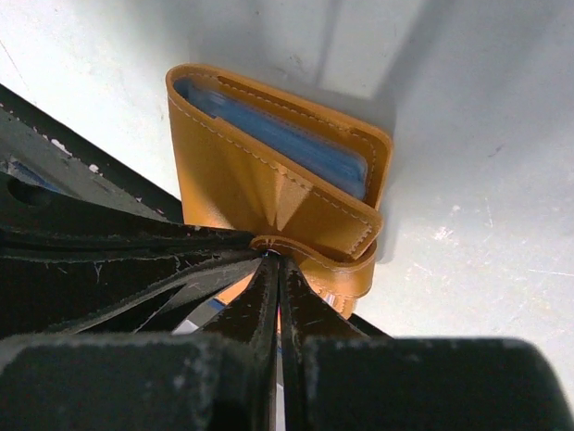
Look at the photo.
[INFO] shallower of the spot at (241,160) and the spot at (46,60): the spot at (241,160)
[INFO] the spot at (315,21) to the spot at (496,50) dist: 4.1 cm
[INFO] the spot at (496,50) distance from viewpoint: 8.1 cm
